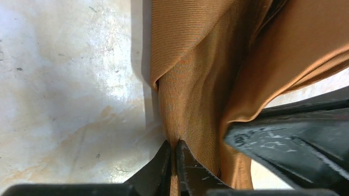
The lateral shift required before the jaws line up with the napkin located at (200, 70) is 1.5 centimeters right.
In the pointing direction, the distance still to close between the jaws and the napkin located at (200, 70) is 2.5 centimeters.
